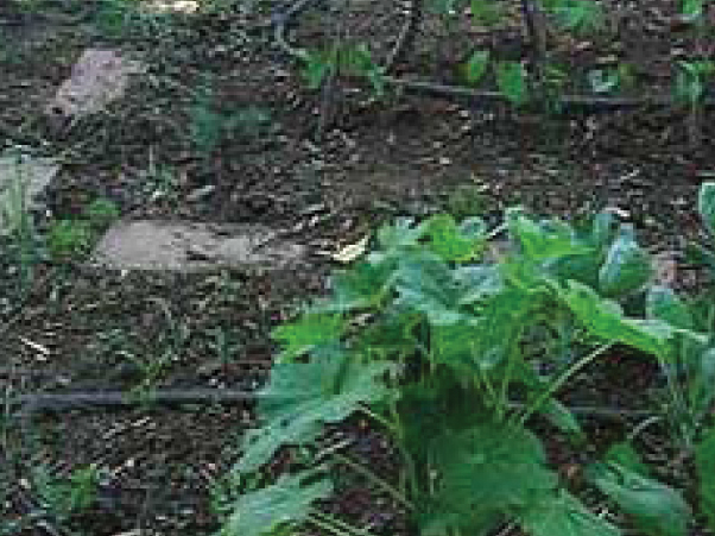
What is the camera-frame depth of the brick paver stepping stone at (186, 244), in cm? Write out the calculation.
Edge pixels: (96, 246), (303, 246)
True span across the view ~ 37.8 cm
Span in pixels = 303 - 96 = 207 px
Focal length ~ 1940 px
Depth = focal length * true span / span in pixels = 1940 * 37.8 / 207 = 354.3 cm
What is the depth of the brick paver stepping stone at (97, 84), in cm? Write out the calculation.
Edge pixels: (120, 51), (70, 119)
True span across the view ~ 19.0 cm
Span in pixels = sqrt((120 - 70)**2 + (119 - 51)**2) = 84 px
Depth = focal length * true span / span in pixels = 1940 * 19.0 / 84 = 438.8 cm
